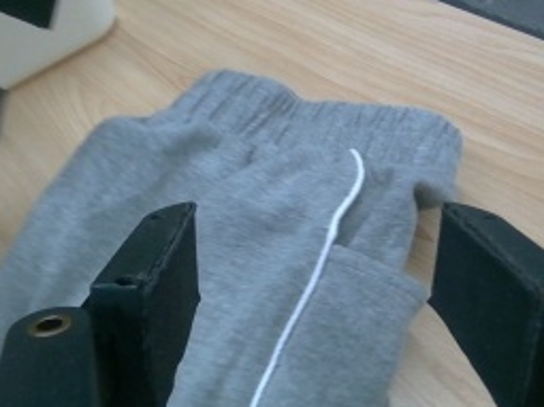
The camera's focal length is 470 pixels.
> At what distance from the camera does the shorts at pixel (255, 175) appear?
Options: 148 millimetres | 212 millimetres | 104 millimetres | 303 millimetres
212 millimetres
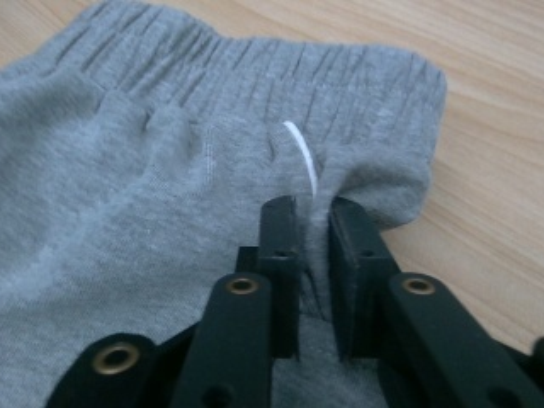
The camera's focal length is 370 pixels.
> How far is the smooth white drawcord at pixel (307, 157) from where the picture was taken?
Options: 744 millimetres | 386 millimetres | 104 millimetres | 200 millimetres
104 millimetres
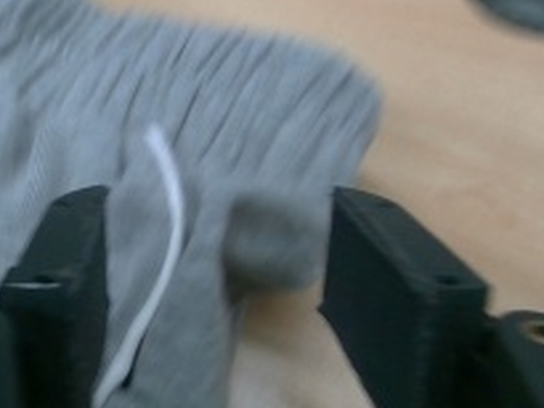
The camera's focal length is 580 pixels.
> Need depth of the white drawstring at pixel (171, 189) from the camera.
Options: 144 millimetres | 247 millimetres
144 millimetres
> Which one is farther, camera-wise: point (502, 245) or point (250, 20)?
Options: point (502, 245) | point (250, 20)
point (250, 20)
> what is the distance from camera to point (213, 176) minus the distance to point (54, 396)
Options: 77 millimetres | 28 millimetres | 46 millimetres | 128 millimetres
77 millimetres
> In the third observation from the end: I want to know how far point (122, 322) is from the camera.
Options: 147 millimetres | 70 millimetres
70 millimetres
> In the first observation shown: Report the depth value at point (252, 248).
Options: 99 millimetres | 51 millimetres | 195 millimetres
195 millimetres
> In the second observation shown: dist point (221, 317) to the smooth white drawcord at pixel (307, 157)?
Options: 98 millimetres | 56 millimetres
56 millimetres
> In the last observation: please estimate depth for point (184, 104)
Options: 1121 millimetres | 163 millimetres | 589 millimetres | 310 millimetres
163 millimetres
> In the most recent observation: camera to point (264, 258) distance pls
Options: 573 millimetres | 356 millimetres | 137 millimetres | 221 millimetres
137 millimetres
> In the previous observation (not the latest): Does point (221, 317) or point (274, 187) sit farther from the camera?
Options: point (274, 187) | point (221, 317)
point (274, 187)
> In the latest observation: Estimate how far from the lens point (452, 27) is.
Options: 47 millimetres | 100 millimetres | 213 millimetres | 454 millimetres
213 millimetres
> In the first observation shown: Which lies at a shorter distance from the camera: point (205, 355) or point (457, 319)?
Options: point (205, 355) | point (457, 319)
point (457, 319)
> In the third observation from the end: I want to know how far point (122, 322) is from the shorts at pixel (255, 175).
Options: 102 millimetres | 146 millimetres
146 millimetres
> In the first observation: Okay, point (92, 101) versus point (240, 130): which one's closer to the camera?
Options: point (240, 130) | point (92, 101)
point (240, 130)
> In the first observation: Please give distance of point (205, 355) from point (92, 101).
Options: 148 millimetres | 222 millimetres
222 millimetres
